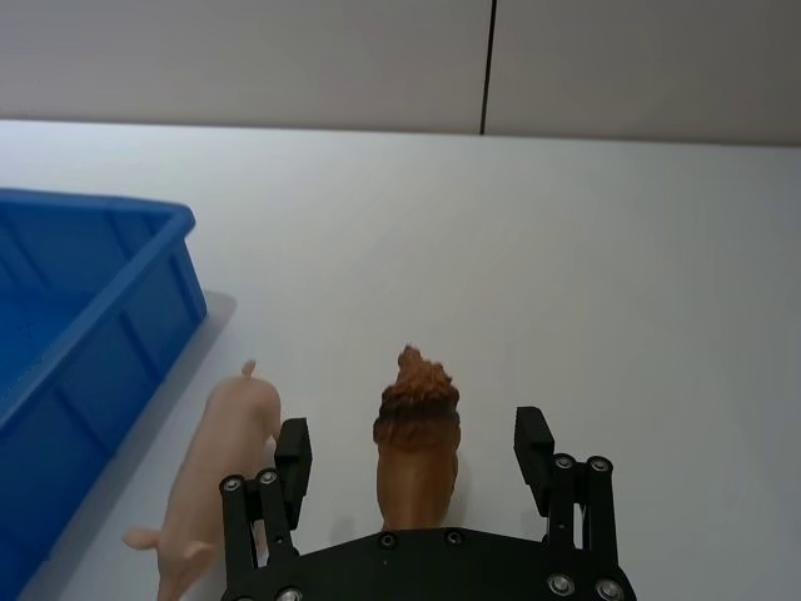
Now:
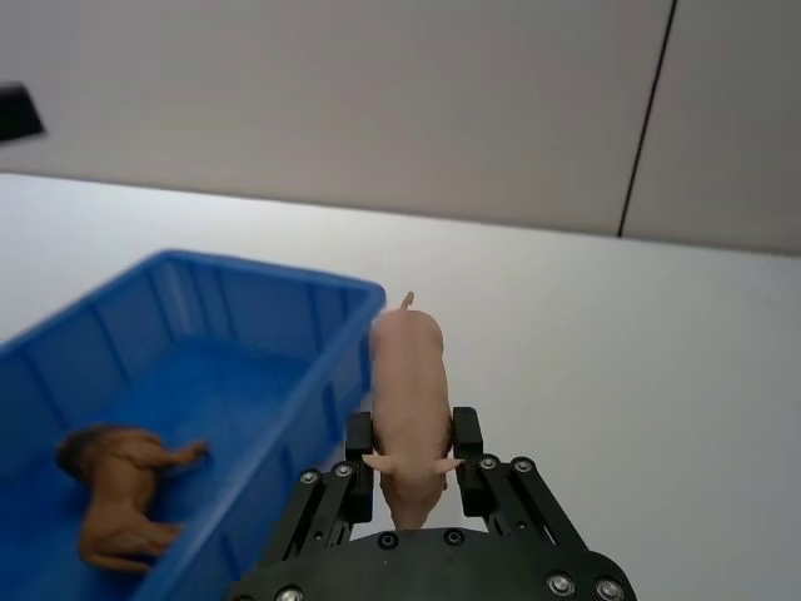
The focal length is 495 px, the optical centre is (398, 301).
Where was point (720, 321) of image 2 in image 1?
[567, 210]
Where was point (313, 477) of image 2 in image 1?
on the gripper
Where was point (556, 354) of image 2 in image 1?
[404, 261]
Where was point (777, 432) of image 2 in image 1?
[606, 312]
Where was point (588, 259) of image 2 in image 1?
[447, 160]
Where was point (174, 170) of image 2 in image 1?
out of view
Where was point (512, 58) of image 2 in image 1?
out of view
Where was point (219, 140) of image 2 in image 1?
[20, 52]
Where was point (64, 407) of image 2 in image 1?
out of view
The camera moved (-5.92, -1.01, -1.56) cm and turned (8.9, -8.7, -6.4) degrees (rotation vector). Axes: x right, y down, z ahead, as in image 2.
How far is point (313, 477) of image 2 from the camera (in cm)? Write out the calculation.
In image 1: it moves with the camera, so can't triangulate
Depth ≈ 14.4 cm
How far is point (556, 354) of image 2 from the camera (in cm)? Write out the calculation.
In image 1: (404, 261)
Lens distortion: small
With the camera's turn undone = (404, 261) rotated by (-8.9, 8.7, 6.4) degrees = (480, 343)
Parallax in x = 480 − 556 = -76 px
Pixels from centre = 480 − 398 = 82 px
Depth = (focal length × move right − pixels from centre × move ahead) ÷ parallax = (495 × (-5.92) − 82 × (-1.56)) ÷ (-76) = (-2930.4 − (-127.92)) ÷ (-76) = -2802.48 ÷ (-76) = 36.9 cm
